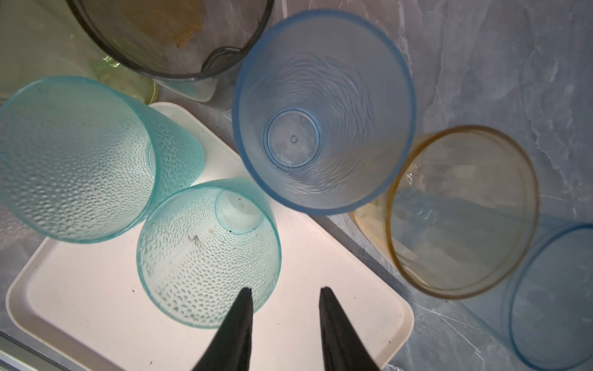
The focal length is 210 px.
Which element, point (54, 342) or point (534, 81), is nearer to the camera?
point (54, 342)

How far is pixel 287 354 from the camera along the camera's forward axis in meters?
0.254

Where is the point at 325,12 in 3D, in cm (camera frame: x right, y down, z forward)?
(1.5, -6.5, 8.7)

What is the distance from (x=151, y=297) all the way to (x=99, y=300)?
0.597 ft

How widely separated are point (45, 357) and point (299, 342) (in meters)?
0.286

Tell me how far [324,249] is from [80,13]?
0.245 meters

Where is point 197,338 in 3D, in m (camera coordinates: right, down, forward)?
(-0.107, 0.173, 0.242)

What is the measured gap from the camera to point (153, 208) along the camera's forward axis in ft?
0.362

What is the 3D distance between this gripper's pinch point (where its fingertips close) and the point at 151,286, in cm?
8.1

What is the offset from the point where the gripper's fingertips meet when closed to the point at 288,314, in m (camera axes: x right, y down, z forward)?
(-0.001, 0.101, 0.154)

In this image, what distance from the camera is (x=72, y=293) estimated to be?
22.4cm

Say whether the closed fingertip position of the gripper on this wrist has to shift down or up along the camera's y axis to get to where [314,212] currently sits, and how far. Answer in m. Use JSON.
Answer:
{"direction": "up", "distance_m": 0.036}

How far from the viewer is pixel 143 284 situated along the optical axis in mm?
115

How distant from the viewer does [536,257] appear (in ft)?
0.340

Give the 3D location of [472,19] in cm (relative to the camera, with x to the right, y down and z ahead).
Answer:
(20.8, -16.9, 23.6)

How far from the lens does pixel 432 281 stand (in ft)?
0.372

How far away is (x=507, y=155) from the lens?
104mm

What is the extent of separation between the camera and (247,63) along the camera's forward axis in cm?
8.6

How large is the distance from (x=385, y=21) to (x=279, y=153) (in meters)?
0.177

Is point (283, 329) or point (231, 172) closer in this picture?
point (231, 172)

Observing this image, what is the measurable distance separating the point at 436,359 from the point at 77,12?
1.458 feet

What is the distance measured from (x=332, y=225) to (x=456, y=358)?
0.251 meters

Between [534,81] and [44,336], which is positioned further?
[534,81]

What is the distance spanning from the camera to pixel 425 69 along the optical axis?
236 millimetres

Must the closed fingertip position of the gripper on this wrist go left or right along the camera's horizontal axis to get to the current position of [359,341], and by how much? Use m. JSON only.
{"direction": "right", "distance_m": 0.023}
